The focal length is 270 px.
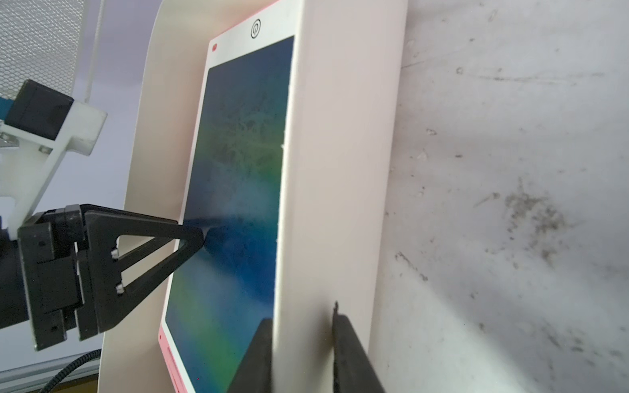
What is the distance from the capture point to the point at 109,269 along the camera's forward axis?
0.549 feet

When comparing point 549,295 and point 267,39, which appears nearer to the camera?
point 549,295

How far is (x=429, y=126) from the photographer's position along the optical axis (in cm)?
12.7

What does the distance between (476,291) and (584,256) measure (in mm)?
34

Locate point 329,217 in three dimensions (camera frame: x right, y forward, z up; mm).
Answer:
(5, 90, -6)

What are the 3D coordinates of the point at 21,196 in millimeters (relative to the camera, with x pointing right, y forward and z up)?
(-186, 161, 0)

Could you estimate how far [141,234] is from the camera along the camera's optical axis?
0.183 m

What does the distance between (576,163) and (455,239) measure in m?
0.045

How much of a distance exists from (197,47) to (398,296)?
239 millimetres

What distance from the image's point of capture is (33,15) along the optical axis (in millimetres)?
200

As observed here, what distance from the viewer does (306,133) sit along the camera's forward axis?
76 millimetres

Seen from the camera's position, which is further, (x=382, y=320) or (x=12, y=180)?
(x=12, y=180)

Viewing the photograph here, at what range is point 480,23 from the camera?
0.373ft

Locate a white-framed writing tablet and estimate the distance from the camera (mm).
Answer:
[242, 152], 176 mm

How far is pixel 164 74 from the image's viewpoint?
0.225 meters

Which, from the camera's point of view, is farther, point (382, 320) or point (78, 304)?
point (78, 304)

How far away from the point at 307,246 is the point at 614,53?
111mm

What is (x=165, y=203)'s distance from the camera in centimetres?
24.6
